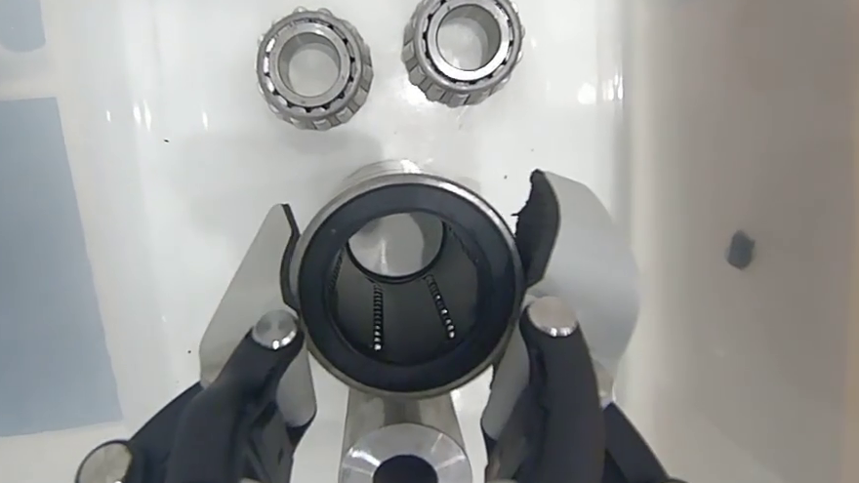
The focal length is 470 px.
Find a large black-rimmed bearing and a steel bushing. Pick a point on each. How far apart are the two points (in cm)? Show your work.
Large black-rimmed bearing: pixel (357, 339), depth ≈ 10.8 cm
Steel bushing: pixel (462, 38), depth ≈ 15.3 cm
Gap across the image ≈ 9.2 cm
Depth gap = 15.3 − 10.8 = 4.5 cm
Straight-line distance = √(gap across the image² + depth gap²) = √(9.2² + 4.5²) = 10.2 cm
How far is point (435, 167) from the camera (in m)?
0.17
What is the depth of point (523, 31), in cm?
14.4
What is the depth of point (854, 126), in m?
0.08
